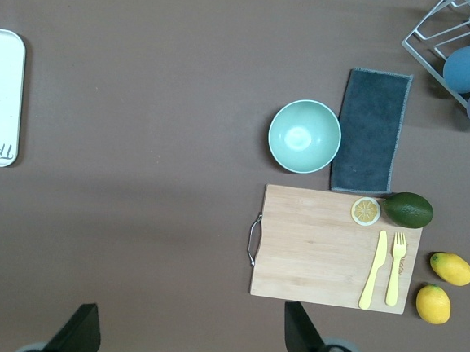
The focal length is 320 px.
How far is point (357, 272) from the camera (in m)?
0.648
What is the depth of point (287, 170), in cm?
63.3
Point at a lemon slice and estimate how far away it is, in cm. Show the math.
Pixel: (366, 207)
Edges: (351, 211), (379, 211)
Apparent size = 379 − 351 = 28 px
True size ≈ 5.7 cm
Distance from the camera = focal length × true size / apparent size = 320 × 5.7 / 28 = 65.1 cm
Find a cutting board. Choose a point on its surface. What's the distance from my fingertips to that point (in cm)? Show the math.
Where the fingertips would meet: pixel (192, 307), depth ≈ 16.4 cm
Cutting board: pixel (314, 257), depth ≈ 64.6 cm
Forward = object depth − fingertip depth = 64.6 − 16.4 = 48.2 cm
Right of the fingertips ≈ 21.7 cm
Down from the fingertips ≈ 7.2 cm
Distance = √(forward² + right² + down²) = √(48.2² + 21.7² + 7.2²) = 53.3 cm
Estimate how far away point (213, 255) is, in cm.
65.9
